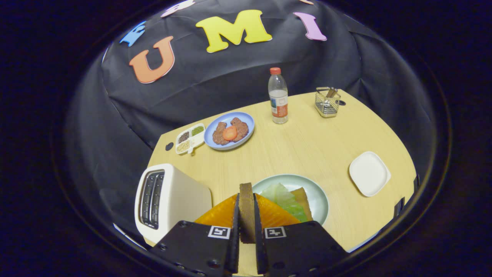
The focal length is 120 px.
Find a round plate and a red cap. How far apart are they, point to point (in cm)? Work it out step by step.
Round plate: at (224, 118), depth ≈ 54.3 cm
Red cap: at (275, 69), depth ≈ 30.0 cm
Difference in the image plane ≈ 22.6 cm
Depth difference = 54.3 - 30.0 = 24.3 cm
Total distance = √(difference in the image plane² + depth difference²) = √(22.6² + 24.3²) = 33.2 cm
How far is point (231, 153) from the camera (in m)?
0.411
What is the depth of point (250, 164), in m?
0.361
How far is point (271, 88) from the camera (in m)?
0.350
